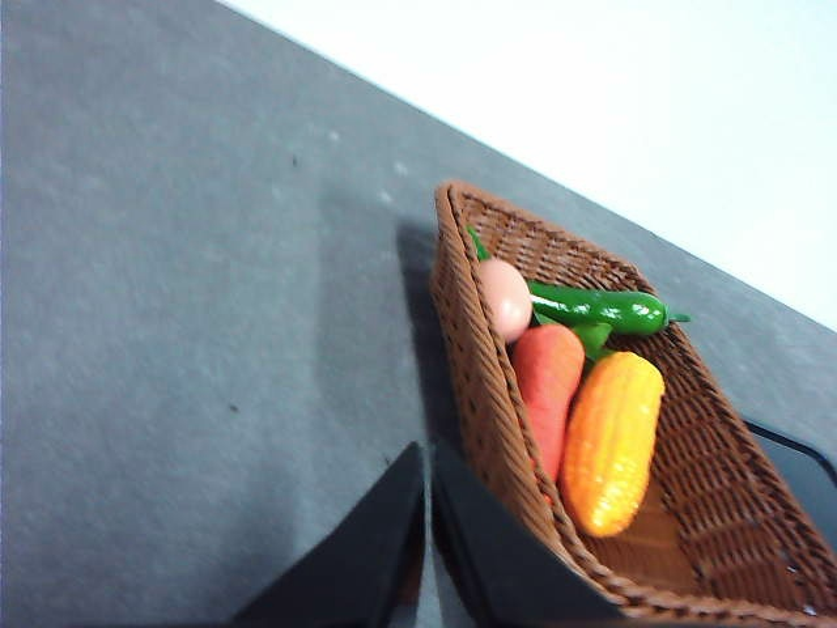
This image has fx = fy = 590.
Is there more horizontal room between the orange-yellow corn at (612, 442) and the left edge of the photo than between it and the right edge?

yes

If you read the image row by row starting at the bottom edge, which of the orange-yellow corn at (612, 442) or the green pepper at (600, 310) comes up first?

the orange-yellow corn

Would nudging the orange-yellow corn at (612, 442) a little to the left in the camera's view make the gap between the orange-yellow corn at (612, 442) and the gripper larger or smaller?

smaller

